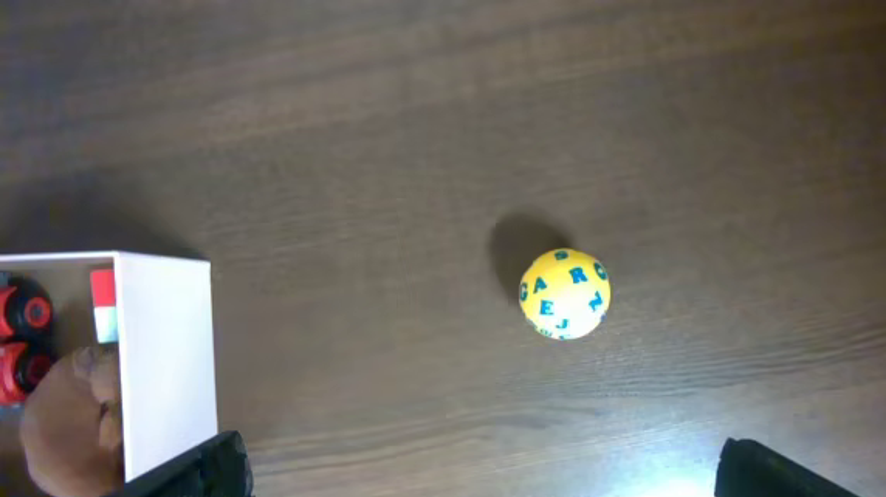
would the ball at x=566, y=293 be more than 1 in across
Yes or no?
yes
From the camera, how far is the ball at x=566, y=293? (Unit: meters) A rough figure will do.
0.34 m
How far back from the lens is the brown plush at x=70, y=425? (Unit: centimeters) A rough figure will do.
32 cm
